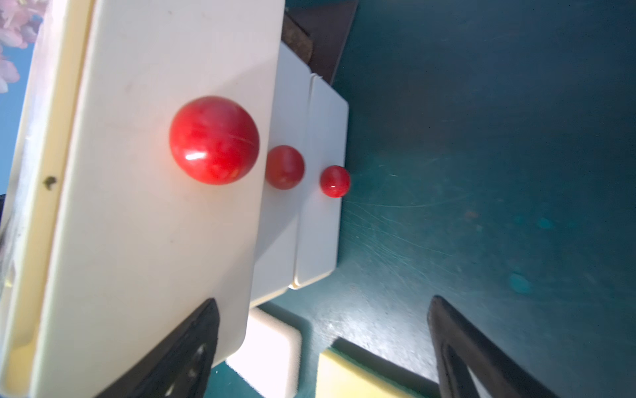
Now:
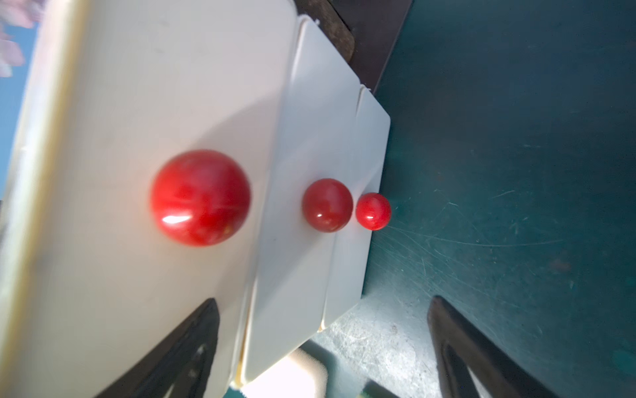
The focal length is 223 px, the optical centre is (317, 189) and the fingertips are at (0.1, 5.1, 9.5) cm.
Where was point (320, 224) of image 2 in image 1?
[278, 182]
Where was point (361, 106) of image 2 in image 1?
[314, 91]
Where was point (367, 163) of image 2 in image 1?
[329, 142]
